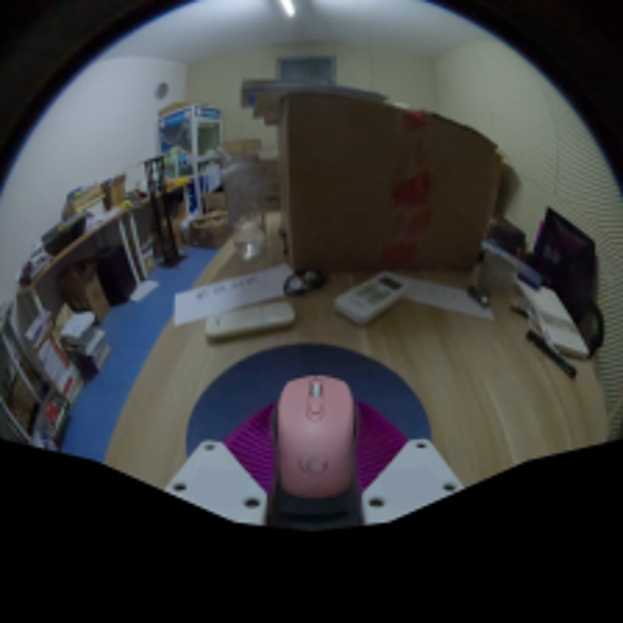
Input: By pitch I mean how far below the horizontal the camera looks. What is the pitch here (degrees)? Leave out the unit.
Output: 38
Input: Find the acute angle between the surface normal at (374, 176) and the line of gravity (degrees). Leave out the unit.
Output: 90
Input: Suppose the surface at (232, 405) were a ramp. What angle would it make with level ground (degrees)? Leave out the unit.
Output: 2
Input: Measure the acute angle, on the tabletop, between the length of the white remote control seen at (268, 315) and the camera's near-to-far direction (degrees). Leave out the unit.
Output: 76
